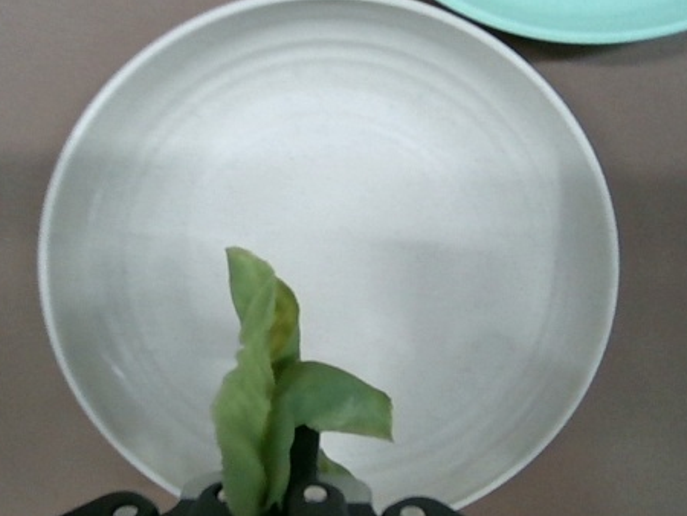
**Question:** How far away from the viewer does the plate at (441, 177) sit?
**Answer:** Around 0.209 m.

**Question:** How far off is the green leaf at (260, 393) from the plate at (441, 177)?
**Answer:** Estimated: 0.116 m.

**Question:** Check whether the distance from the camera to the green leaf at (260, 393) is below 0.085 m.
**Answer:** no

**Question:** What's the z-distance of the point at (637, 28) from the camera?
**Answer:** Estimated at 0.177 m.

